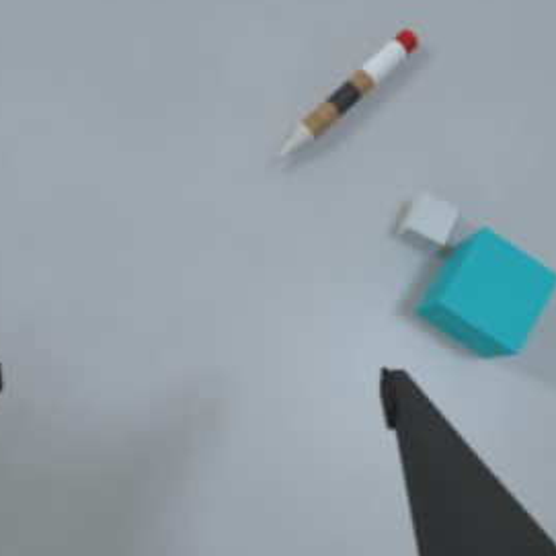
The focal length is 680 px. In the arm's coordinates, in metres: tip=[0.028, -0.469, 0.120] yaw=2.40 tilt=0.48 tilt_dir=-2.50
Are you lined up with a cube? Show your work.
Cube: pixel (429, 222)
Going straight down, the gripper lands at: (214, 383)
Offset right in the picture ≈ 0.093 m
Offset up in the picture ≈ 0.072 m
Picture right, in the arm's axes = (cos(yaw), sin(yaw)) = (cos(2.40), sin(2.40)) = (-0.737, 0.675)
Picture up, in the arm's axes = (-sin(yaw), cos(yaw)) = (-0.675, -0.737)
Move = offset right × picture right + offset up × picture up = 0.093 × (-0.737, 0.675) + 0.072 × (-0.675, -0.737) = (-0.117, 0.010) m
Target = tip + move = (0.028, -0.469) + (-0.117, 0.010) = (-0.089, -0.459) m
Length of the move = √((-0.117)² + 0.010²) = 0.117 m
Lined up (within 0.02 m)? 0.117 ≥ 0.02, so no
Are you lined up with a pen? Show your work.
Pen: pixel (349, 93)
Going straight down, the gripper lands at: (214, 383)
Offset right in the picture ≈ 0.058 m
Offset up in the picture ≈ 0.135 m
Picture right, in the arm's axes = (cos(yaw), sin(yaw)) = (cos(2.40), sin(2.40)) = (-0.737, 0.675)
Picture up, in the arm's axes = (-sin(yaw), cos(yaw)) = (-0.675, -0.737)
Move = offset right × picture right + offset up × picture up = 0.058 × (-0.737, 0.675) + 0.135 × (-0.675, -0.737) = (-0.134, -0.060) m
Target = tip + move = (0.028, -0.469) + (-0.134, -0.060) = (-0.106, -0.529) m
Length of the move = √((-0.134)² + (-0.060)²) = 0.147 m
Lined up (within 0.02 m)? 0.147 ≥ 0.02, so no
